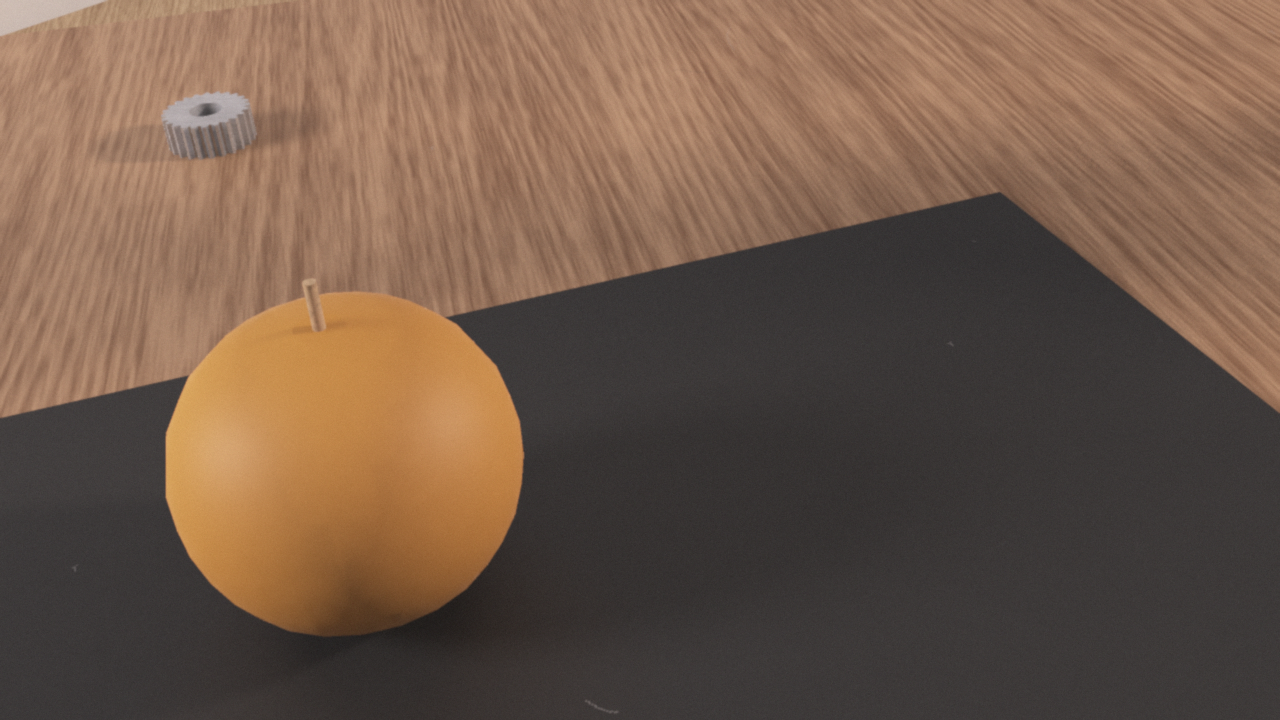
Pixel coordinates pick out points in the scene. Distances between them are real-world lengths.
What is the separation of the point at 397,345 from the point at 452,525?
0.114 feet

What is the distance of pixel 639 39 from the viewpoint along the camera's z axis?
1.742ft

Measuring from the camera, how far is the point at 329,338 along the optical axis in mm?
247

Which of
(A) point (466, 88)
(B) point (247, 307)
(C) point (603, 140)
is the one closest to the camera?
(B) point (247, 307)

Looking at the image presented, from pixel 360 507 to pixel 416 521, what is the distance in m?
0.01

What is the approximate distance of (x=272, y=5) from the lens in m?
0.58

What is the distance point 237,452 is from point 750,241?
198mm

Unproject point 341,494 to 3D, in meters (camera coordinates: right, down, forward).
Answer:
(-0.052, 0.024, 0.235)

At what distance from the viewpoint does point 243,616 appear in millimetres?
280

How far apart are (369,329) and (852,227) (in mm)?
191

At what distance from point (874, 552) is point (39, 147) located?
1.128 feet

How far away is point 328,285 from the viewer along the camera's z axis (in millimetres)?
388

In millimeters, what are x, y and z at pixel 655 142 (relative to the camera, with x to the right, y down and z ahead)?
(5, -74, 455)

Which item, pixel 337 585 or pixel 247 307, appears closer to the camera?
pixel 337 585

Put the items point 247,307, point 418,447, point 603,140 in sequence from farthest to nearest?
point 603,140 → point 247,307 → point 418,447

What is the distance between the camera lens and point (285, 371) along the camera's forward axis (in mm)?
242

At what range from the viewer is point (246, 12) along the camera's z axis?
576mm

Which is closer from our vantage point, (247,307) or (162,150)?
(247,307)

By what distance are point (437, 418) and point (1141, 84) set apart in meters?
0.33

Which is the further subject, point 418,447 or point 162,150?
point 162,150

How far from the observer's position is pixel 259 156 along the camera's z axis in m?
0.46

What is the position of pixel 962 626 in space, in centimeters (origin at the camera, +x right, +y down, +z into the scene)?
(6.5, 5.3, 26.8)

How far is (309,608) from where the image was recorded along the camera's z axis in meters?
0.24
